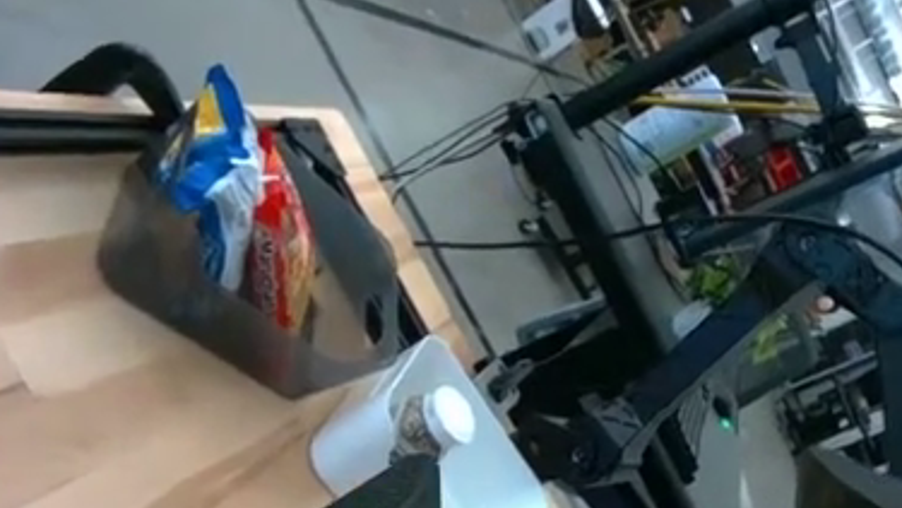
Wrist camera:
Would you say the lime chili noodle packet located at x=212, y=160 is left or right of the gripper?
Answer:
From what I can see, left.
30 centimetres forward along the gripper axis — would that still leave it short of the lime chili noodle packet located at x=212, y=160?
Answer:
Yes
